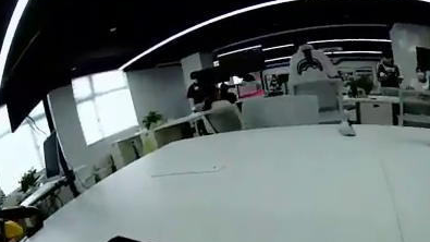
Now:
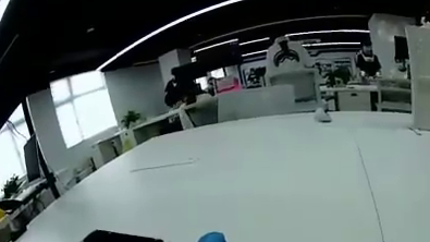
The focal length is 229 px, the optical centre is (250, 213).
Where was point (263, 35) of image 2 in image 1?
[286, 41]
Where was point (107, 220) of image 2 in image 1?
[127, 226]
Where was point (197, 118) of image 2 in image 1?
[219, 123]
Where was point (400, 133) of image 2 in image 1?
[423, 151]
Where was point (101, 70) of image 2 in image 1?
[123, 70]
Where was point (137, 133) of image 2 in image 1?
[158, 134]
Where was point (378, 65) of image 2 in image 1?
[399, 76]
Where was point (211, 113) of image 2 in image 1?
[234, 120]
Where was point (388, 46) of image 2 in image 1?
[409, 56]
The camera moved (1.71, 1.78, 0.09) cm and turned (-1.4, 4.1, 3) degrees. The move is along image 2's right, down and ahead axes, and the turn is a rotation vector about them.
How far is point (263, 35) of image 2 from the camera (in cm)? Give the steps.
Same point in image 1: (286, 41)
Lens distortion: too large to triangulate
Depth ≈ 460.0 cm
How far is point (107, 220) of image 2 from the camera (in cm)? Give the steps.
Same point in image 1: (127, 226)
Lens distortion: too large to triangulate
Depth ≈ 43.4 cm
